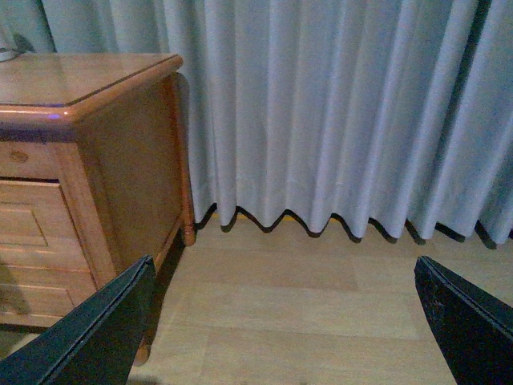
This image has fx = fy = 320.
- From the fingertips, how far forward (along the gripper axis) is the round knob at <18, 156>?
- 28.2 centimeters
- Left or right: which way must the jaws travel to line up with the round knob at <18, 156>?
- left
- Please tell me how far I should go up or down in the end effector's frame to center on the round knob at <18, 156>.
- down: 8.2 centimeters
